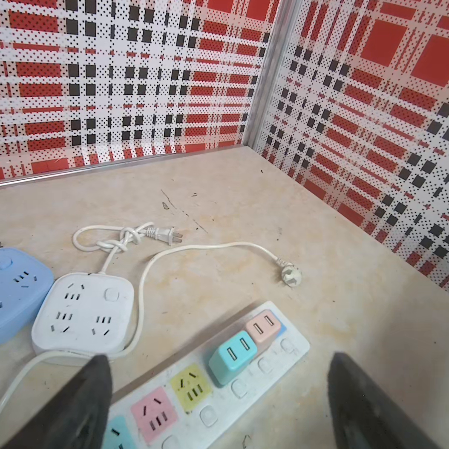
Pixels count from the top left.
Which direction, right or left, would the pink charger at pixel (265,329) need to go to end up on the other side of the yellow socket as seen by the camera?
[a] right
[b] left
[b] left
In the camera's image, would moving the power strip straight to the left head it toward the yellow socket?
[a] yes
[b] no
[a] yes
